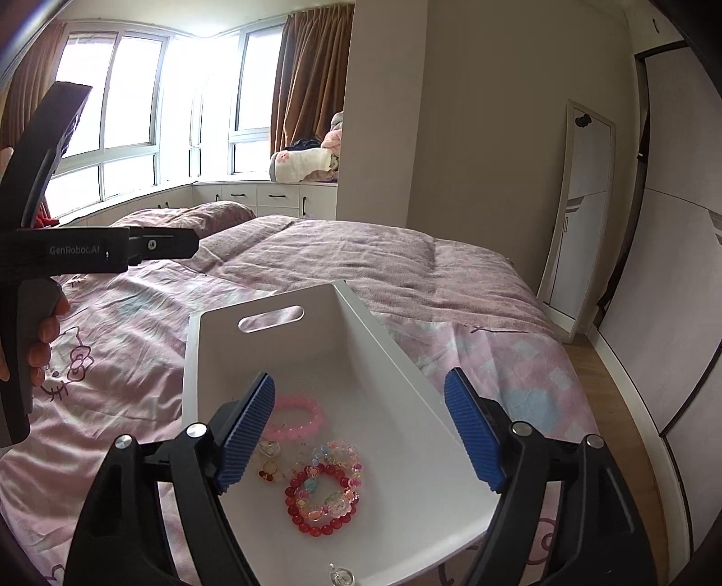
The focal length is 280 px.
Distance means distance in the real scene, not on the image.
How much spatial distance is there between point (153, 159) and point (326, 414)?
9.898 ft

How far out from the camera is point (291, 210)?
5.993 feet

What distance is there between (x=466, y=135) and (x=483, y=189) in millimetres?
297

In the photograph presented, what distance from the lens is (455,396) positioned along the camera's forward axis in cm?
9.9

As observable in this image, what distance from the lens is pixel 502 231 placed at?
132.5 centimetres

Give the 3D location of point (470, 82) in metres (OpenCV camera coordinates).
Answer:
(0.560, -1.113, 1.010)

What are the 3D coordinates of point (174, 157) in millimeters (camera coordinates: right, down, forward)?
(-1986, -1517, 2175)

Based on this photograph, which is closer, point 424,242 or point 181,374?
point 181,374

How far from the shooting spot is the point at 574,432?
211 millimetres

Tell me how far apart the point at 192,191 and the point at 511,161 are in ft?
7.84

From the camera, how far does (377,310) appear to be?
1.502 ft

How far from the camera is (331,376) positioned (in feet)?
1.07

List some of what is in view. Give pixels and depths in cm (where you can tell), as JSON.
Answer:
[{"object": "pastel charm bracelet", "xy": [338, 455]}, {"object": "small clear pendant", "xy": [341, 575]}, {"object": "tray", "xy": [316, 346], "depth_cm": 34.9}]

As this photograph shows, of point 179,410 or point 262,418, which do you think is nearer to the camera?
point 262,418

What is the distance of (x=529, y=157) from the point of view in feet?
3.65

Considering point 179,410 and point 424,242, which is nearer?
point 179,410

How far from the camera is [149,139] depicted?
1757 millimetres

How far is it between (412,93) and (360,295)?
1.15 meters
